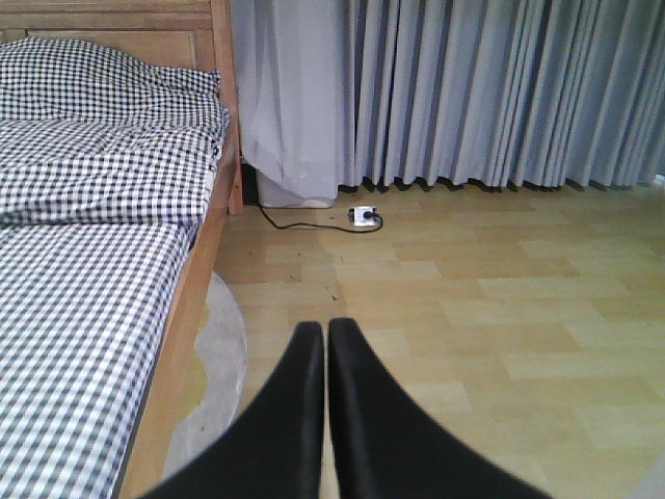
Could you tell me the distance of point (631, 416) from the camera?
1.29 meters

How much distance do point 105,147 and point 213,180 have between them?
0.882 ft

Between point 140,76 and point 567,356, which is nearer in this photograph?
point 567,356

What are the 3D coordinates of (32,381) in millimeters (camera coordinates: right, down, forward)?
(-390, 208, 703)

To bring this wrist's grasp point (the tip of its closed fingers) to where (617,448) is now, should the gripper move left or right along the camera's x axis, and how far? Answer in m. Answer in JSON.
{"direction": "right", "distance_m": 0.693}

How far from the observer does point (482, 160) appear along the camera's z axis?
2.41 meters

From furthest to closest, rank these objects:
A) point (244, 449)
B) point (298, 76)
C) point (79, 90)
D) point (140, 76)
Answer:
point (298, 76) → point (140, 76) → point (79, 90) → point (244, 449)

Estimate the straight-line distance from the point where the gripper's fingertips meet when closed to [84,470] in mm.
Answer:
609

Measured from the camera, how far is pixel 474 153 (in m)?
2.39

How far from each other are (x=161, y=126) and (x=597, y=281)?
1.54 metres

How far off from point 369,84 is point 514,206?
85.2 centimetres

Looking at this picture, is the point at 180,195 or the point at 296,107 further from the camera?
the point at 296,107

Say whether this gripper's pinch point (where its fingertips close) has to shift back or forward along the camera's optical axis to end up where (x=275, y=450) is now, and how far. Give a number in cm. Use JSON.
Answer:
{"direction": "back", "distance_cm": 5.2}

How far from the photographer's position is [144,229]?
1.08m

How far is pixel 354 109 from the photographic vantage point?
221.7 cm

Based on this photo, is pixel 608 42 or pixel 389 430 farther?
pixel 608 42

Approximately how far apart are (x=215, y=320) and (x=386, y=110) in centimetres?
119.4

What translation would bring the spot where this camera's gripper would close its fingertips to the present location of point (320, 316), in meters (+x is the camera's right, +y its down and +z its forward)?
(-0.001, 0.249, 1.485)

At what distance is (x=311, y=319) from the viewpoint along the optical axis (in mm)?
1594

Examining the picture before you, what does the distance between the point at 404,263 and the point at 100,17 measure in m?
1.38

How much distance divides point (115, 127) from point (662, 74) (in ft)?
7.30

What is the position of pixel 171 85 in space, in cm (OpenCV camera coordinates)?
(-52.9, -50.4, 183.5)

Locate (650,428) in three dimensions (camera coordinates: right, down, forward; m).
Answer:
(0.805, 0.491, 1.260)

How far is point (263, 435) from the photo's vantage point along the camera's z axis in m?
0.07

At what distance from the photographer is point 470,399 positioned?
1328mm

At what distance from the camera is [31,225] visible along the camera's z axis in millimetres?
1077

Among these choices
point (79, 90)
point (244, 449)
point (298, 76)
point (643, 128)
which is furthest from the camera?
point (643, 128)
